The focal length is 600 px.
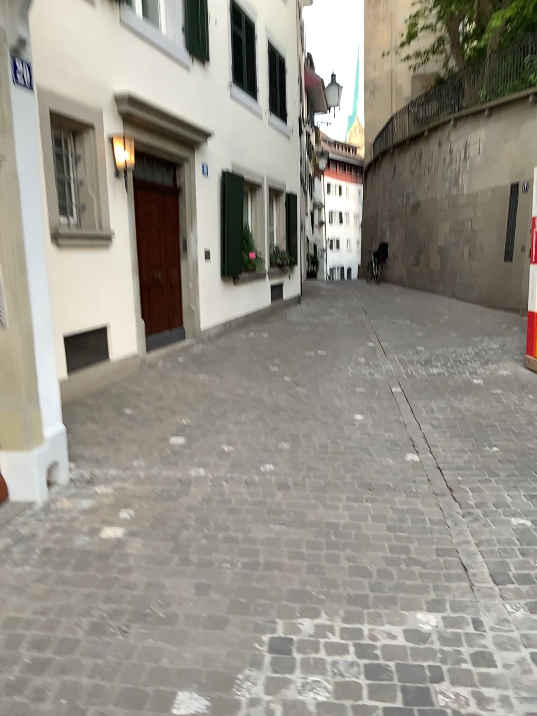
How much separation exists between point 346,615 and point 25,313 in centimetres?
227

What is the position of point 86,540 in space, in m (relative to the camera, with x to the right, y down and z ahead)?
(-0.90, 0.91, 2.95)

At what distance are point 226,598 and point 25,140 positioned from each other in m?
2.51

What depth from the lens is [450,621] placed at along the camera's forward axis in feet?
7.70

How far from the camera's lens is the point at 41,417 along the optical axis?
345 centimetres

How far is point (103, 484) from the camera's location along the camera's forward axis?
3.62m

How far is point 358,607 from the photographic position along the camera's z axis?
7.99ft

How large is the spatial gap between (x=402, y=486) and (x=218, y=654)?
1.78 meters

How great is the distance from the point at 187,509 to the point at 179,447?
3.25 ft

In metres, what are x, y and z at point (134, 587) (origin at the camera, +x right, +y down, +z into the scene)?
(-0.58, 1.00, 2.57)

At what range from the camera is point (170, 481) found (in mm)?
3670

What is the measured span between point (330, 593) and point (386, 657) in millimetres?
419

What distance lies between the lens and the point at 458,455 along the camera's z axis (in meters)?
4.09

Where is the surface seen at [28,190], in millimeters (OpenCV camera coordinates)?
(-1304, -894, 3219)

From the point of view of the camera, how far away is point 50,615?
2385 mm

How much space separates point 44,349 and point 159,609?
5.60 feet

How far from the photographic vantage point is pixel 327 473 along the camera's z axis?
12.6 ft

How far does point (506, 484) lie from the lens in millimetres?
3596
